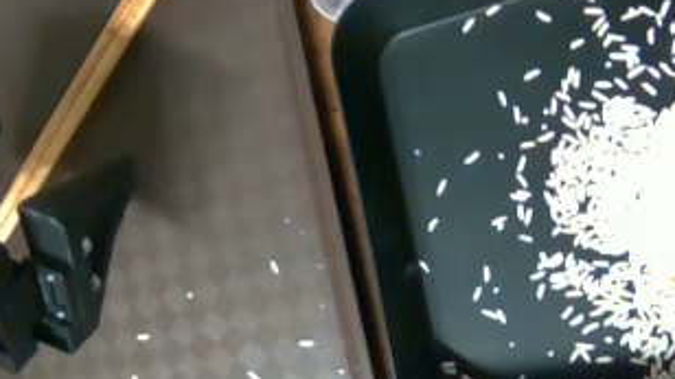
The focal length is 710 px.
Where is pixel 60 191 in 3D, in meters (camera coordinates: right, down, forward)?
(-0.110, 0.001, 0.272)

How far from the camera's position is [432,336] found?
1.044ft

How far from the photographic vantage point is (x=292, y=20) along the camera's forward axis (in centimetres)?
33.9

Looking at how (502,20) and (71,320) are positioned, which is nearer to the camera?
(71,320)

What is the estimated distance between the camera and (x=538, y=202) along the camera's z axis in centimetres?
30.7

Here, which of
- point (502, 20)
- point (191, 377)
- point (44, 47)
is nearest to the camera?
point (502, 20)

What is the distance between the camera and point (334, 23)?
33.4cm

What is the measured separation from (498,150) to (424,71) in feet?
0.156

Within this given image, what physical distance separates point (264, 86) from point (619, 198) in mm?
163

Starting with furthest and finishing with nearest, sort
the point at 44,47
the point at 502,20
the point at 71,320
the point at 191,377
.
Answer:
the point at 44,47
the point at 191,377
the point at 502,20
the point at 71,320

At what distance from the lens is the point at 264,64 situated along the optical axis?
1.130 ft

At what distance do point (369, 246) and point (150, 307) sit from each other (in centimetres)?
12.5

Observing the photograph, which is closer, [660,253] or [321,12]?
[660,253]

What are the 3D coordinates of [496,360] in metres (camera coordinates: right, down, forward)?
(0.067, 0.073, 0.310)

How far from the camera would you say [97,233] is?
0.890 feet

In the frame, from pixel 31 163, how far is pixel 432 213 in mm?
220

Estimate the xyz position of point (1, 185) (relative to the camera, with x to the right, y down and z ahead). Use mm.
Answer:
(-194, -3, 391)

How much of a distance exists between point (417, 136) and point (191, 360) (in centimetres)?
15.6

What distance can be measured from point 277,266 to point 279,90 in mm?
84

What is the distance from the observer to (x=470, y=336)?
1.028ft

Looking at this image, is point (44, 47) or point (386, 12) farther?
point (44, 47)

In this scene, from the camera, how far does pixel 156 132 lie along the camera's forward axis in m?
0.361

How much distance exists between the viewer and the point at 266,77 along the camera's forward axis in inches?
13.55
